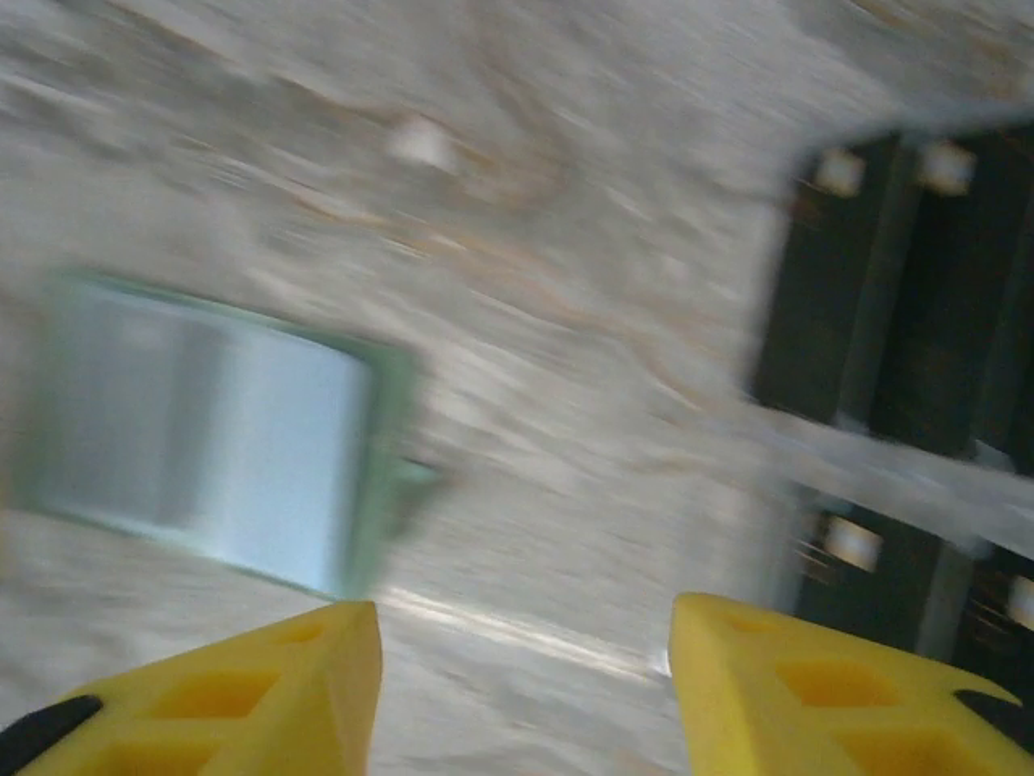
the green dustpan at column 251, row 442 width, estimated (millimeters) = 102
